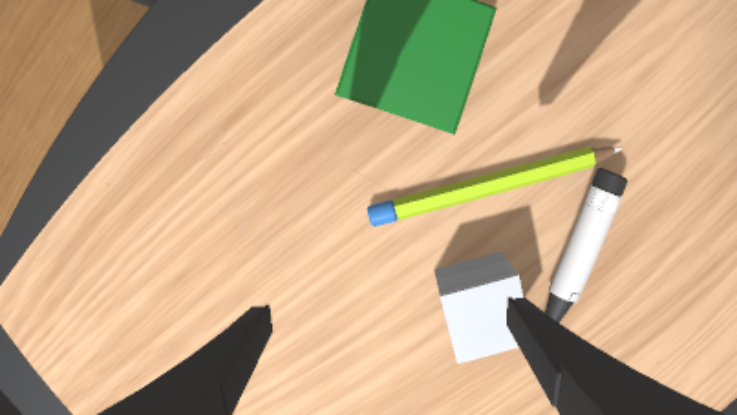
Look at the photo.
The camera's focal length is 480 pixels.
camera-to-block near x=478, y=304 distance ... 180 mm
point x=538, y=68 depth value ... 190 mm
distance camera to the marker near x=586, y=242 ... 190 mm
